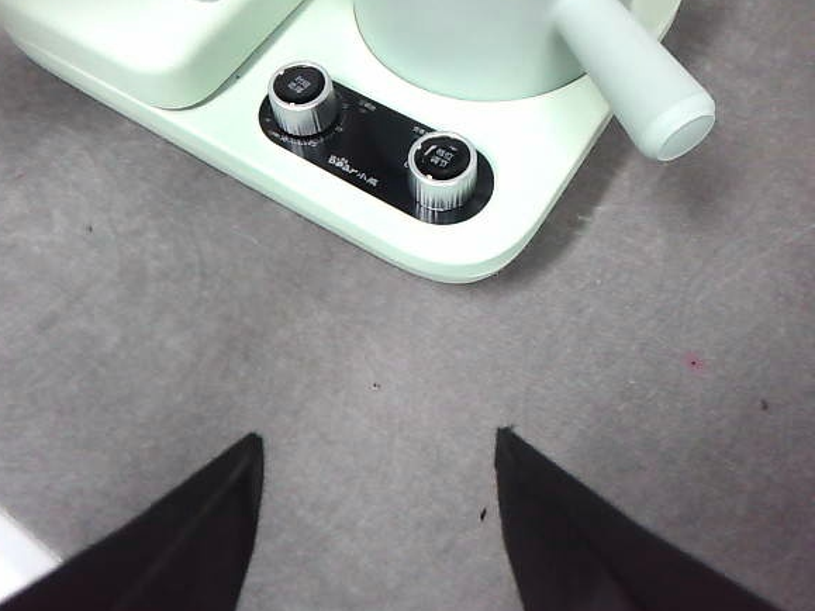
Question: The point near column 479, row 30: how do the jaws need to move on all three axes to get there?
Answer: 4.7 cm right, 8.2 cm up and 21.6 cm forward in the gripper frame.

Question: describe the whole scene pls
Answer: A pale mint-green appliance with two silver-rimmed black knobs on a black panel sits at the top of the view, with a pot-like part and a light handle sticking out to the right. It rests on a grey, speckled surface with a few small dark marks and a pinkish spot. Two dark gripper fingers reach in from the bottom edge.

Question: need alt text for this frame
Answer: Pale green two-knob appliance on a grey surface, seen from above a gripper's dark fingers.

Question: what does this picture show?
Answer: It shows part of a light green Bear-branded appliance with two control knobs and a handled pot-like part, on a grey surface in front of two dark gripper fingers.

